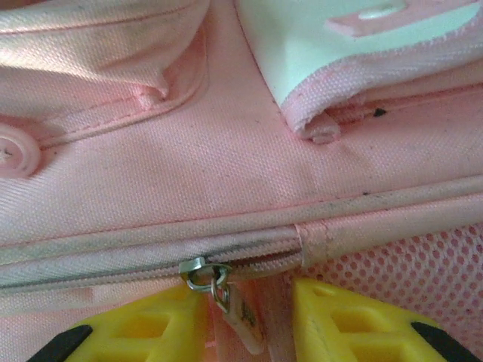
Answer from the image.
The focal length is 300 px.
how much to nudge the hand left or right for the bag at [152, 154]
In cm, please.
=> The lateral offset of the bag at [152, 154] from the gripper fingertips is 3.2 cm to the left.
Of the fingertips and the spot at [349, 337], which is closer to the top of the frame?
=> The fingertips are closer to the top edge than the spot at [349, 337].
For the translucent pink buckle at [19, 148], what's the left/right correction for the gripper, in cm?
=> Seen from the wrist camera, the translucent pink buckle at [19, 148] is offset from the fingertips by 7.3 cm to the left.
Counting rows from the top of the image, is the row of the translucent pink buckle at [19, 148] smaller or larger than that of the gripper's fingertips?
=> The row number is smaller for the translucent pink buckle at [19, 148].
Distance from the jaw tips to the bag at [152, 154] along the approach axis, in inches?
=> The forward distance from the fingertips along the tool axis to the bag at [152, 154] is 1.0 in.
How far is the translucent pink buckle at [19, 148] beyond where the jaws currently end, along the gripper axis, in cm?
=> Moving straight along its axis, the tool tip reaches the level of the translucent pink buckle at [19, 148] after 2.1 cm.
